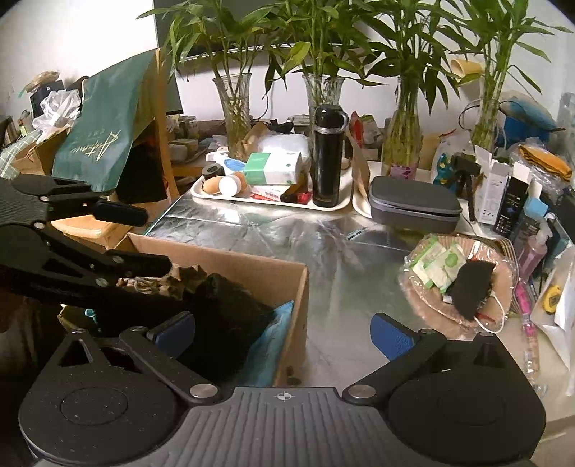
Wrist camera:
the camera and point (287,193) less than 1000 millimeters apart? Yep
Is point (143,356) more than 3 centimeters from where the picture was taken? Yep
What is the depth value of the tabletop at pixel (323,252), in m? 0.532 meters
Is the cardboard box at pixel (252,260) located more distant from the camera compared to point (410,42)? Nope
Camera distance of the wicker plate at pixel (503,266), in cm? 39.1 centimeters
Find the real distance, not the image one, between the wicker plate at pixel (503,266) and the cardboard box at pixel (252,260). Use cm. 46.6 centimeters
